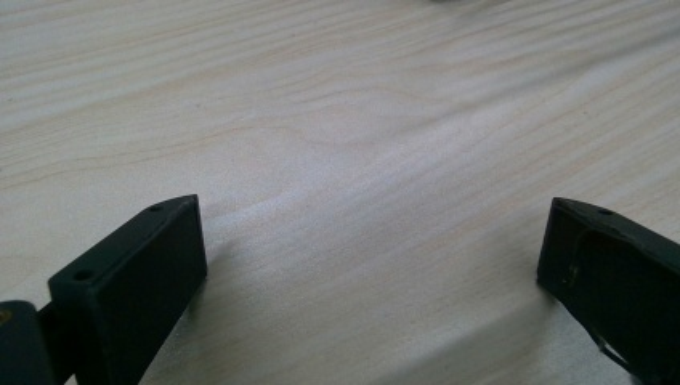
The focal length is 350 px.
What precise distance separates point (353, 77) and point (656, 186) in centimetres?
10.6

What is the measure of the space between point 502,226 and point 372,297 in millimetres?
45

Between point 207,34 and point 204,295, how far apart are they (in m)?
0.105

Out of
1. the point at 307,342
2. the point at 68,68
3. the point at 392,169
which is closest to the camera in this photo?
the point at 307,342

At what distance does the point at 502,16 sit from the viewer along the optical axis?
14.6 centimetres

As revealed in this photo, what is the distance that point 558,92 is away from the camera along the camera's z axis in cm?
12.8

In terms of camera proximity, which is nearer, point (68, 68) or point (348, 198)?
point (348, 198)

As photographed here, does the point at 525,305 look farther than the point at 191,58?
No

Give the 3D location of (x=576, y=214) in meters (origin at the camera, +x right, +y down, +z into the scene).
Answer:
(0.050, 0.004, 0.073)

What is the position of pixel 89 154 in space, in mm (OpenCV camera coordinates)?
(-84, -13, 116)

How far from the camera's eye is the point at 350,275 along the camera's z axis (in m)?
0.098

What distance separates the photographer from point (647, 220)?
0.105 m

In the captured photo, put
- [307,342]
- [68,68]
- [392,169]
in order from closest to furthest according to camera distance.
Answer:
[307,342] → [392,169] → [68,68]

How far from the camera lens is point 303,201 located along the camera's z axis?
0.355 ft

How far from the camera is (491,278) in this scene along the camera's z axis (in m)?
0.098

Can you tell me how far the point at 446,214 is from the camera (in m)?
0.106

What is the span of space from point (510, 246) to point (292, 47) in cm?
10.7

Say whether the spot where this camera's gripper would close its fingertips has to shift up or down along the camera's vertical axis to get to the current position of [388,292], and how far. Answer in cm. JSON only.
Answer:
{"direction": "down", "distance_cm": 2.0}

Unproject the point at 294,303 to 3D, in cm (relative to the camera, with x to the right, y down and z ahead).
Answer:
(-1.2, 3.0, 9.5)

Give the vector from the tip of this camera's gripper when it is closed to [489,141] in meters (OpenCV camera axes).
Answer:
(0.041, -0.025, 0.004)

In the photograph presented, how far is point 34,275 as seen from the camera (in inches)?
3.86

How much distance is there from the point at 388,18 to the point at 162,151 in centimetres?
10.4

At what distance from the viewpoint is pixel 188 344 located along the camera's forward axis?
9.0 cm

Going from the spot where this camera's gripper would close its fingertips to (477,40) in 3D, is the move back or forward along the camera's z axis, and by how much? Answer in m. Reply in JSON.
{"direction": "forward", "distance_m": 0.026}

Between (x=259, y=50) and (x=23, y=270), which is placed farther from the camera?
(x=259, y=50)

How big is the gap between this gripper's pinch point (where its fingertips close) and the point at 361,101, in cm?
4.2

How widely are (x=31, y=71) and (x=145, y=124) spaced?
5.6cm
